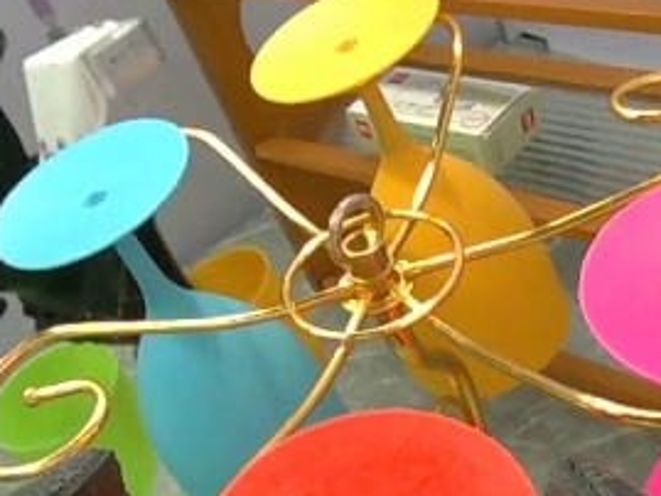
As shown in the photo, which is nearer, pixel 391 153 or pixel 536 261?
pixel 391 153

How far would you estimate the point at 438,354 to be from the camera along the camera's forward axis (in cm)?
33.8

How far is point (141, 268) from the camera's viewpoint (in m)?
0.355

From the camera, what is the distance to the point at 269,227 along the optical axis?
92.0cm

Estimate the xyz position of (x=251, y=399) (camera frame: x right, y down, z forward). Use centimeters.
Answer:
(-3.0, 5.9, 37.1)

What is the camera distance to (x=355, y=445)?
0.211 metres

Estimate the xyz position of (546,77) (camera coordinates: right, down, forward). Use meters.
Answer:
(0.139, -0.108, 0.628)

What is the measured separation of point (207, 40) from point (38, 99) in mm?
213

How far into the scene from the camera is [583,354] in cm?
65.5

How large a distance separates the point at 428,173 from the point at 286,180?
0.410m

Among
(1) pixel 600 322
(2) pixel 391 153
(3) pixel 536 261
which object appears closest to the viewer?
(1) pixel 600 322

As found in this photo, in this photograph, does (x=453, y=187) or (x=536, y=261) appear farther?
(x=536, y=261)

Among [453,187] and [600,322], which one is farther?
[453,187]

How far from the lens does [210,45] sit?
0.662 metres

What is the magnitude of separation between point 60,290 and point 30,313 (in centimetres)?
2.4

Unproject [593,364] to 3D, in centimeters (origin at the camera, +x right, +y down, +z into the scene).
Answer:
(17.5, 7.8, 63.0)

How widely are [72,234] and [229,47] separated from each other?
36.7 centimetres

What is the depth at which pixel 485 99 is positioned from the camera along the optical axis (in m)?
0.589

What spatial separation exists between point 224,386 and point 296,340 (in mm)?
40

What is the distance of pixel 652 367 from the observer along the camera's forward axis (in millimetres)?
202

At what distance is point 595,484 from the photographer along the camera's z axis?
4.72 inches

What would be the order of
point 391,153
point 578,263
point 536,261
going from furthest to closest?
point 578,263 → point 536,261 → point 391,153

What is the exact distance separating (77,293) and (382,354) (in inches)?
12.48
